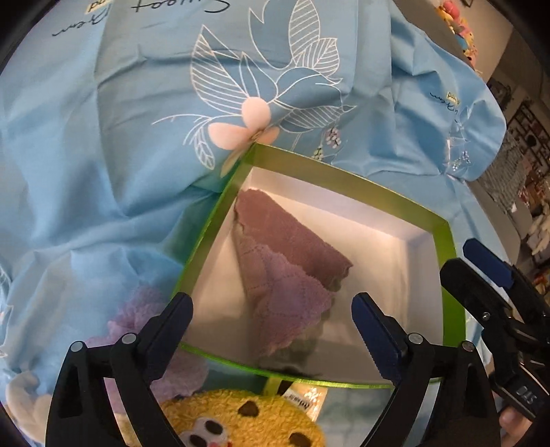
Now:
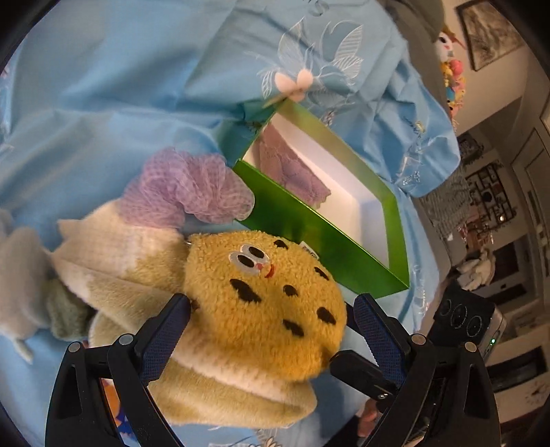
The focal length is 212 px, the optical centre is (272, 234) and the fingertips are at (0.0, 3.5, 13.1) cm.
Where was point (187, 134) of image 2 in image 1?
[139, 257]
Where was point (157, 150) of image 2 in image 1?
[119, 283]
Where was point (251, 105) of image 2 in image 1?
[204, 181]
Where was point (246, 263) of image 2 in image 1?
[198, 443]
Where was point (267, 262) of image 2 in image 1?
[224, 439]
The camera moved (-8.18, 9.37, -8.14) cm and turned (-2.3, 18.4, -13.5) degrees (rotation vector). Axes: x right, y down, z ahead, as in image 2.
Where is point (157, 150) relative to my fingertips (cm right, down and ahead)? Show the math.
Same point in image 1: (119, 283)
Lens distortion: too large to triangulate
Estimated depth: about 19.6 cm
Right of the camera: about -12.7 cm
Down from the camera: about -9.3 cm
Offset = (right, down, depth) - fingertips = (-12.7, -9.3, 19.6) - (0.0, 3.5, 13.1) = (-12.7, -12.8, 6.5) cm
Between the fingers? no
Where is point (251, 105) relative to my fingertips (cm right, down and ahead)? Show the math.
Same point in image 1: (204, 181)
Lens distortion: large, but it has little effect on this depth
Corrected for the turn = (204, 181) rotated by (2.3, -18.4, 13.5) degrees = (136, 136)
Shift in x = 136 - 251 = -115 px
Pixels from centre = 136 - 272 = -136 px
Depth = (focal length * move right - pixels from centre * move ahead) / shift = (212 * (-8.18) - (-136) * (-8.14)) / (-115) = (-1734.16 - 1107.04) / (-115) = -2841.2 / (-115) = 24.7 cm
Right of the camera: about -2.9 cm
Down from the camera: about -17.5 cm
Offset = (right, down, depth) - fingertips = (-2.9, -17.5, 24.7) - (0.0, 3.5, 13.1) = (-2.9, -21.0, 11.6) cm
Between the fingers? no
